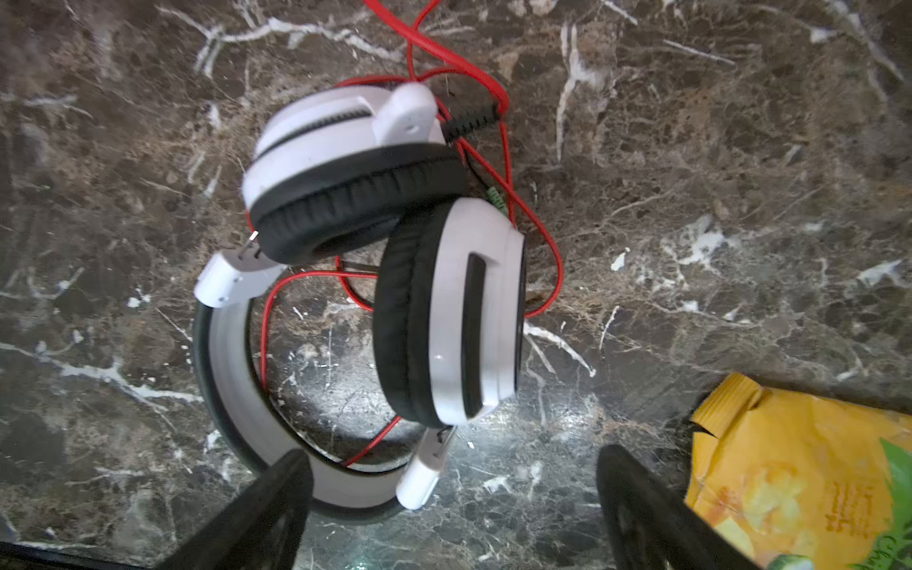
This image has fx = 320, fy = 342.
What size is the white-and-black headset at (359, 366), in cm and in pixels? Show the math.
Real size ≈ 21.8 cm
Opposite edges: (359, 86), (359, 520)
Apparent size = 520 - 86 = 434 px
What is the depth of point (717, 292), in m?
0.189
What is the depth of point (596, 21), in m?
0.182
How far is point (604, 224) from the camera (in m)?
0.193
